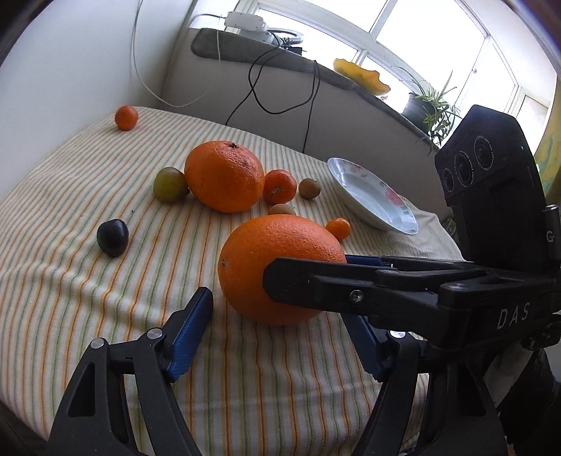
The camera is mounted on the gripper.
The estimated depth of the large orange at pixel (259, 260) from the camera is 9.4 cm.
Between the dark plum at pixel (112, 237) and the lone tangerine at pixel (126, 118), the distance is 21.6 cm.
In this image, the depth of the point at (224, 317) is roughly 11.8 cm.
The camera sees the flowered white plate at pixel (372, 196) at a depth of 34.7 cm.
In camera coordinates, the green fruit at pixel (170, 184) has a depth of 15.9 cm.
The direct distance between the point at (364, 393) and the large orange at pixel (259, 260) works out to 12.1 cm.
